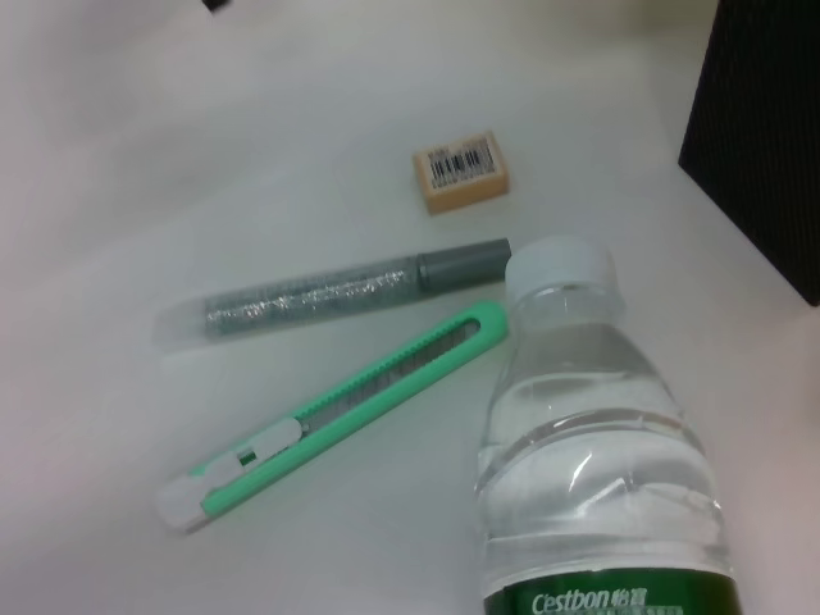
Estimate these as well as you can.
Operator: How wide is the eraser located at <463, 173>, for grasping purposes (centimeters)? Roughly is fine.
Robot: 3 cm
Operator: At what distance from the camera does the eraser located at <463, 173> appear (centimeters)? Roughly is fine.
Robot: 28 cm
